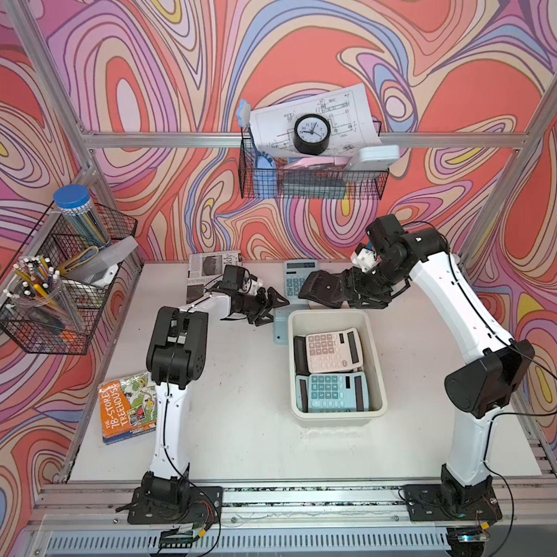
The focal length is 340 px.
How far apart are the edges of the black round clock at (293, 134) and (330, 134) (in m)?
0.086
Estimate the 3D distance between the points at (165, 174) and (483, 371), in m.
0.941
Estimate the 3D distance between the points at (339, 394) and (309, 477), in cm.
20.1
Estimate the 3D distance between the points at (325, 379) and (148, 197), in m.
0.765
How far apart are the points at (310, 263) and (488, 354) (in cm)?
73.3
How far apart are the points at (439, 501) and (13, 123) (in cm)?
120.3
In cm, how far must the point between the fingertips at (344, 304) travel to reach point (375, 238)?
19.5
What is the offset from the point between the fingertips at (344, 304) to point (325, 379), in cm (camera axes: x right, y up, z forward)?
-3.8, -19.4, 5.9
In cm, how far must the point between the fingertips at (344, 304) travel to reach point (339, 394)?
22.6
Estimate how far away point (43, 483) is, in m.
0.776
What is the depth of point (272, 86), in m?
0.840
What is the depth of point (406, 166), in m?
0.999
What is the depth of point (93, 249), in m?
0.775
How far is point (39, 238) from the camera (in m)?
0.749
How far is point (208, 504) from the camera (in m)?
0.747
